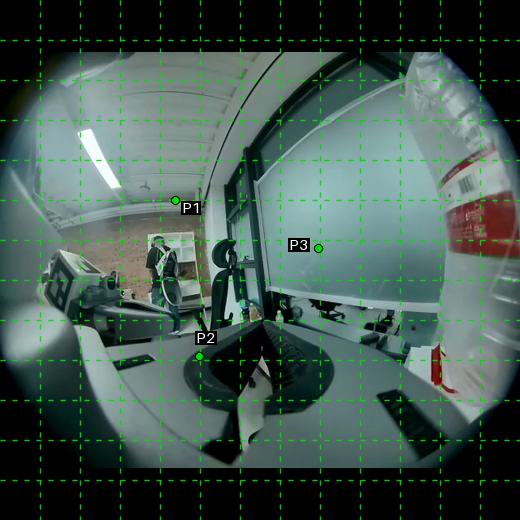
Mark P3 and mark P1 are 3360 millimeters apart.
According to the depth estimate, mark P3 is 807 millimeters from the camera.
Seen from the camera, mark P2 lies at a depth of 48 millimeters.
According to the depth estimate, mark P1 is 2471 millimeters from the camera.
